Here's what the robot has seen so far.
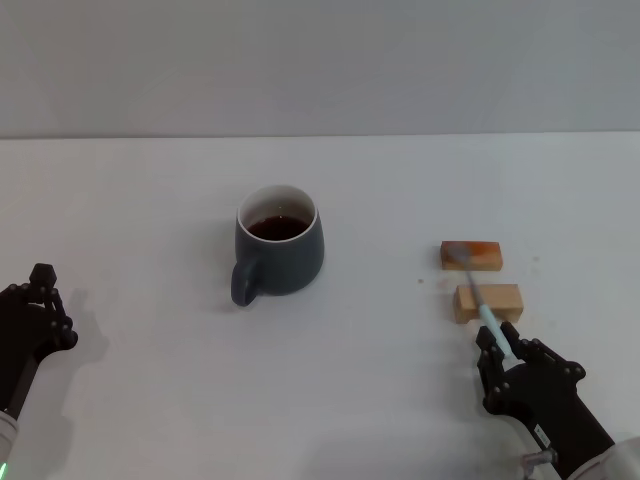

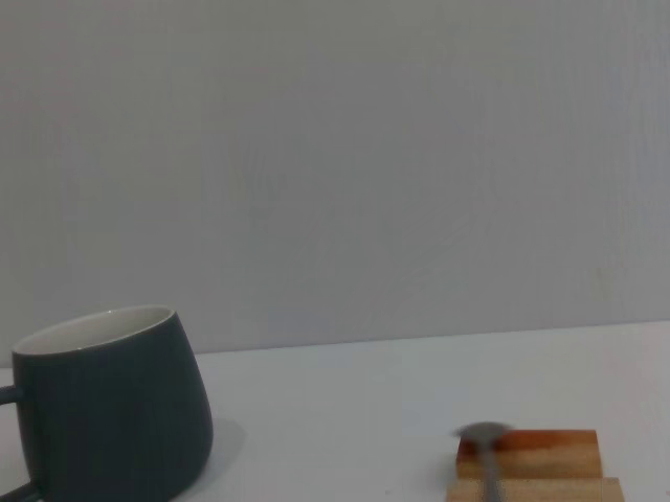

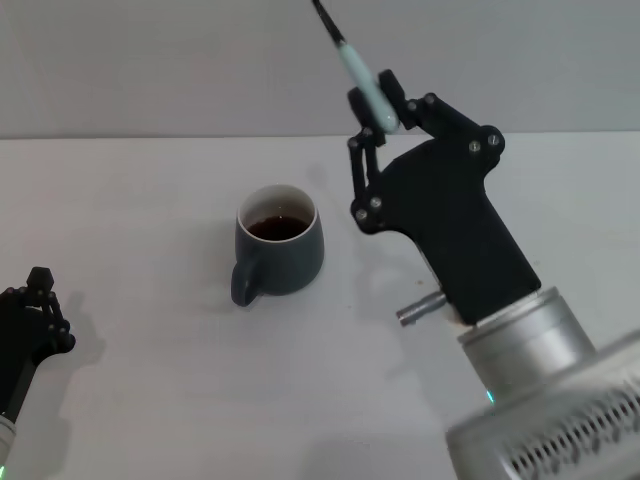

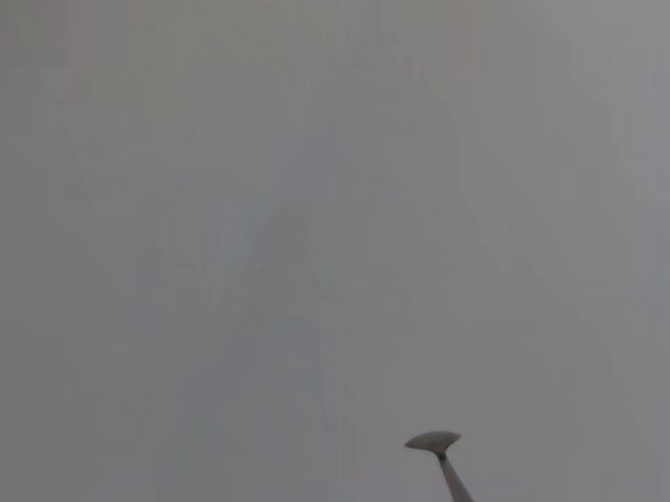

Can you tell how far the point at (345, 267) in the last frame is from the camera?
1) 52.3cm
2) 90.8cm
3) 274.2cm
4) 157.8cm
1

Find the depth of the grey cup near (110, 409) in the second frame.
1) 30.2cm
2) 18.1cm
1

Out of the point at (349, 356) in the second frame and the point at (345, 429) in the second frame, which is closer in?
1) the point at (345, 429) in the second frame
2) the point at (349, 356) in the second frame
1

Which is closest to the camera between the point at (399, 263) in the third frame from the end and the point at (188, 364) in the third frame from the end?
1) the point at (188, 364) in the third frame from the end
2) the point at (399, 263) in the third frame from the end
1

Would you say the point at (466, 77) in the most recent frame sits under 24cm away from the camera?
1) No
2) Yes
1

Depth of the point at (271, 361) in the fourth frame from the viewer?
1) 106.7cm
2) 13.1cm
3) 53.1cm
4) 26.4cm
3

